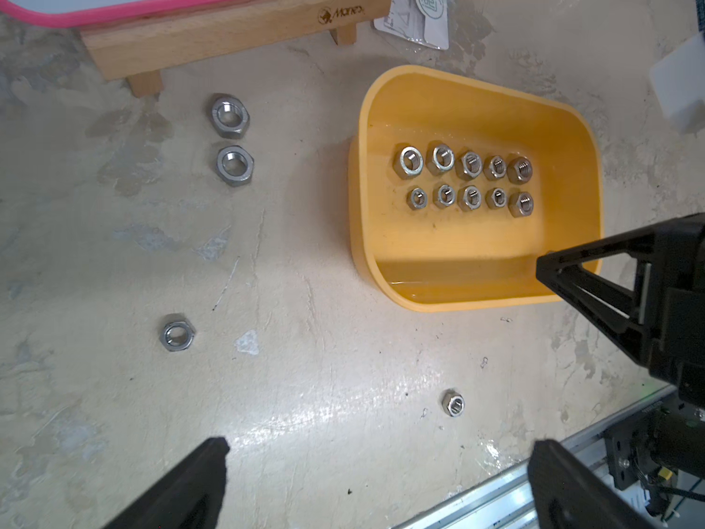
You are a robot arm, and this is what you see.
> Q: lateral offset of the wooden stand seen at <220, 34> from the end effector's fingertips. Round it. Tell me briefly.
Roughly 0.09 metres to the left.
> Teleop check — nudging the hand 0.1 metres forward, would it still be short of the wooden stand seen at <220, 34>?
yes
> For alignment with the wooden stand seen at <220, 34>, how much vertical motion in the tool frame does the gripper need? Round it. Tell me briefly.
Around 0.12 metres up, I think.
